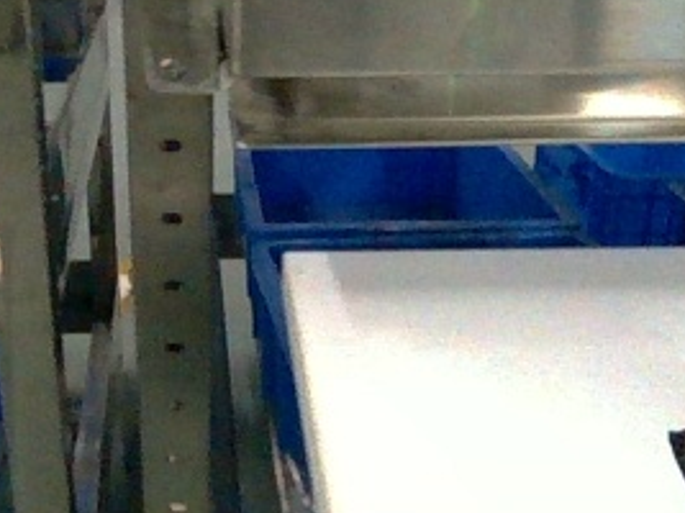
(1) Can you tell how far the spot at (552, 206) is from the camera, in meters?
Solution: 1.192 meters
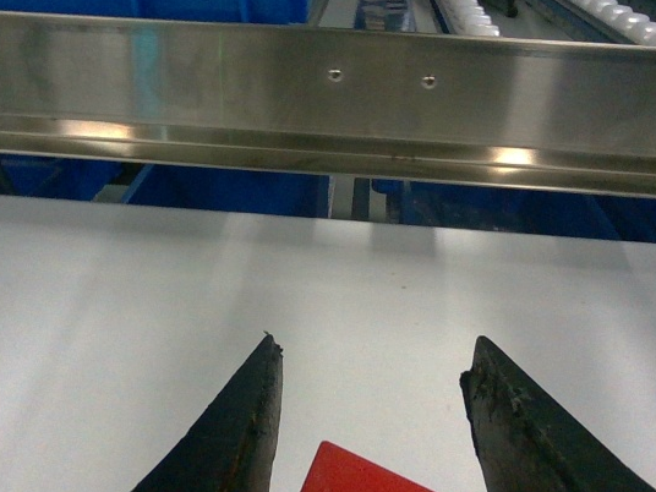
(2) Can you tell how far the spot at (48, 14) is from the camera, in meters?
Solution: 0.297 meters
